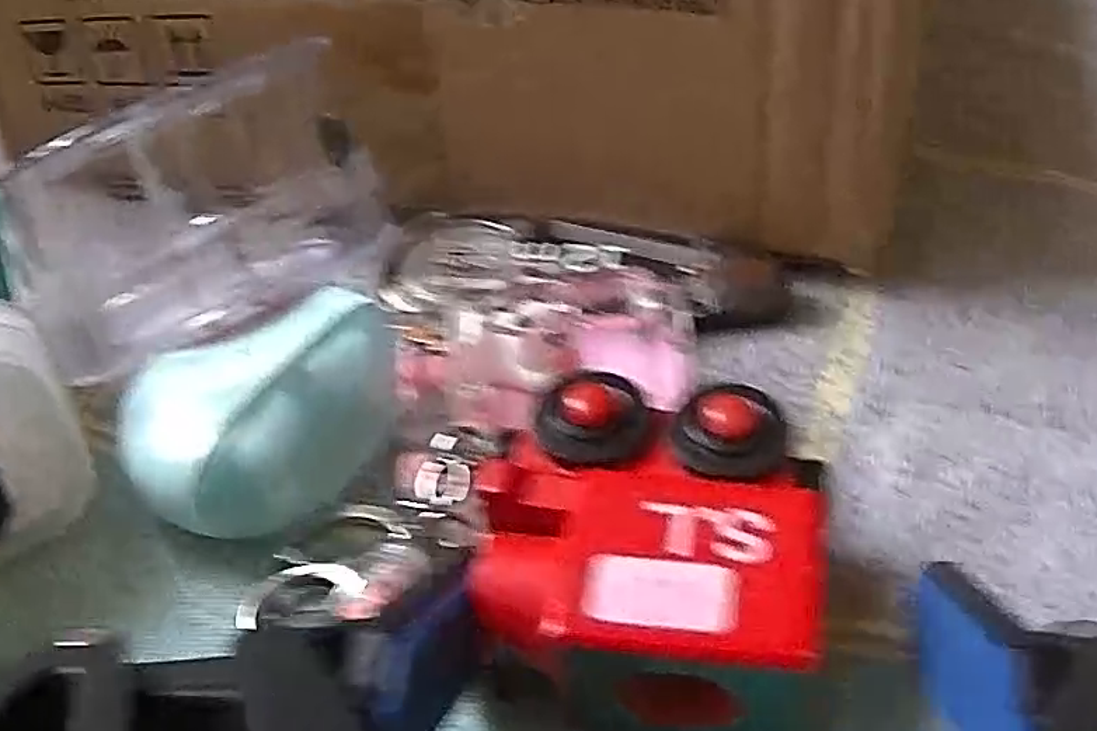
The red block at (671, 566) measures 0.043 metres across.
